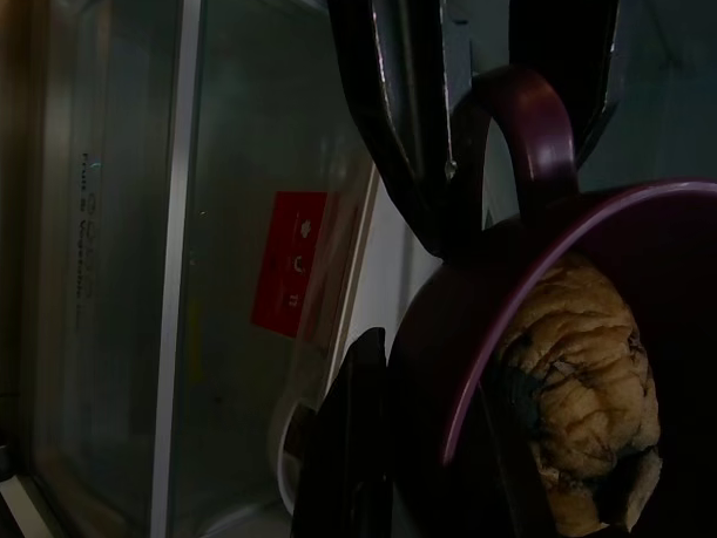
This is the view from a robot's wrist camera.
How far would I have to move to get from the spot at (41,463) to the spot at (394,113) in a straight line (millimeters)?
Roughly 565 millimetres.
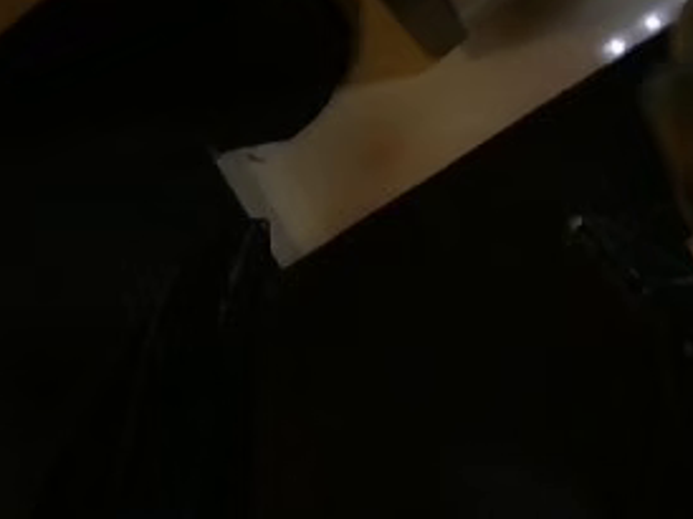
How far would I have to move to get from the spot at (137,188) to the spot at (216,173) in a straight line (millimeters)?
Roughly 47 millimetres.
